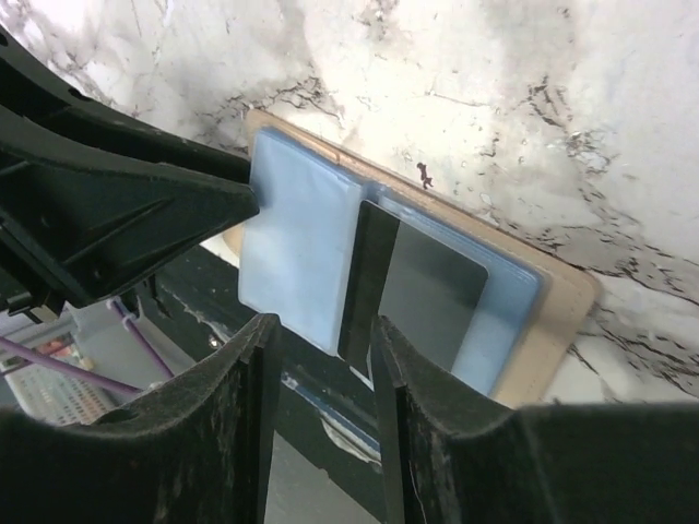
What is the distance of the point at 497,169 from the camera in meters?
0.143

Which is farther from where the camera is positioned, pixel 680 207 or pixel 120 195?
pixel 120 195

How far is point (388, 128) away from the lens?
0.165 meters

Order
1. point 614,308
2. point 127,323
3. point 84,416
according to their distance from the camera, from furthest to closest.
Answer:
1. point 84,416
2. point 127,323
3. point 614,308

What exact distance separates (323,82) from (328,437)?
0.655 feet

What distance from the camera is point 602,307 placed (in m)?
0.137

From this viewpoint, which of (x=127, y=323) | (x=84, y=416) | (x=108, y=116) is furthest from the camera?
(x=84, y=416)

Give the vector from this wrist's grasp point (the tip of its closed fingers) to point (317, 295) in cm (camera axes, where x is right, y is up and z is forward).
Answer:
(-0.7, 0.5, 6.4)

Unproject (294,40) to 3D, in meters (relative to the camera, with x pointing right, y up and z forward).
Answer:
(-0.021, 0.084, 0.179)

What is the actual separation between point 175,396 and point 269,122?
0.479ft

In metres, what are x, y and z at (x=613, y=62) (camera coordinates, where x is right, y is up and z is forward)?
(0.062, 0.047, 0.112)

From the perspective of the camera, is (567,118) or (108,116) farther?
(108,116)

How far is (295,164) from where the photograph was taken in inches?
7.47

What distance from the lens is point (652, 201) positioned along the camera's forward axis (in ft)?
0.385

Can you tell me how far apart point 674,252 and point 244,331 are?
112mm

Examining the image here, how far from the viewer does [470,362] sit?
169 millimetres

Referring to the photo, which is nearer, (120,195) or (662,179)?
(662,179)

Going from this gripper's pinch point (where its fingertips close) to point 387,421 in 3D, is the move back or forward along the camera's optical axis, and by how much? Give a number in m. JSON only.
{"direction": "back", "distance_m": 0.050}

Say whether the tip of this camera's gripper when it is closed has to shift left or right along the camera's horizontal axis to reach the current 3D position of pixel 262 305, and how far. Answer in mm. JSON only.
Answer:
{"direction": "left", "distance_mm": 35}

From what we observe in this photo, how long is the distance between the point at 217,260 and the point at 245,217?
0.104 meters

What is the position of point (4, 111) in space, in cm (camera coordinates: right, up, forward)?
(-11.7, 5.1, 15.7)

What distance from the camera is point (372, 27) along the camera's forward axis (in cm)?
15.3

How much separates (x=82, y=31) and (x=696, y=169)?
1.131 ft

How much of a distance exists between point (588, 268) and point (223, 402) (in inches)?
4.21

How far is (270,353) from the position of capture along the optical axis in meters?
0.126

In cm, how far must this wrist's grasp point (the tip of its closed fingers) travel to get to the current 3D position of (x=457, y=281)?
4.7

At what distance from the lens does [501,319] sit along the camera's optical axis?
153 mm
